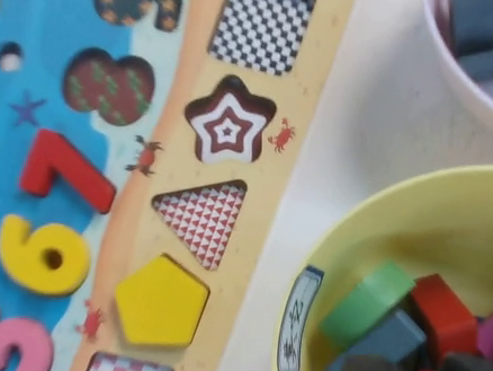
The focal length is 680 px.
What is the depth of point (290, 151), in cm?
25.7
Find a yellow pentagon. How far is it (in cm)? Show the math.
Position in the image: (160, 303)
Opposite edges: (141, 346), (174, 262)
Apparent size = √((174 − 141)² + (346 − 262)²) = 90 px
Real size ≈ 3.4 cm
Depth = focal length × real size / apparent size = 680 × 3.4 / 90 = 25.7 cm
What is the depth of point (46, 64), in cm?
28.8
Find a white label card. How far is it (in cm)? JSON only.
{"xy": [299, 324], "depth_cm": 22.7}
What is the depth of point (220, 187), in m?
0.263
